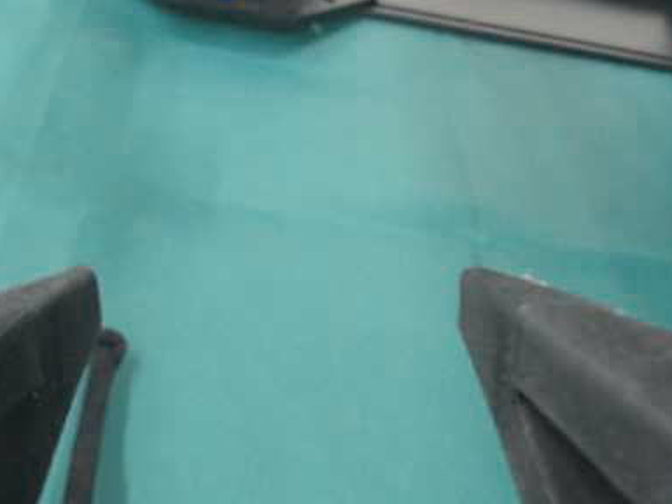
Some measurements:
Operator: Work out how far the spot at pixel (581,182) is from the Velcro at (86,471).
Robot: The segment joining the spot at pixel (581,182) and the Velcro at (86,471) has a length of 15.1 in.
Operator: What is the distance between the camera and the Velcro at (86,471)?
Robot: Seen from the camera, the Velcro at (86,471) lies at a depth of 16.4 in.
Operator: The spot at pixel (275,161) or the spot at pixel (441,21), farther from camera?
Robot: Given the spot at pixel (275,161) and the spot at pixel (441,21), the farther one from the lens is the spot at pixel (441,21).
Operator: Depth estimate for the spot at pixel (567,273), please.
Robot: Looking through the camera, the spot at pixel (567,273) is about 24.0 in away.
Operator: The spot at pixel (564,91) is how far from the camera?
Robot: The photo places the spot at pixel (564,91) at a depth of 30.7 in.
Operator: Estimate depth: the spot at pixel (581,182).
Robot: The distance between the camera and the spot at pixel (581,182) comes out to 27.1 in.
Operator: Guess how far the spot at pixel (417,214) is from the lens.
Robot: The spot at pixel (417,214) appears at a camera distance of 24.4 in.
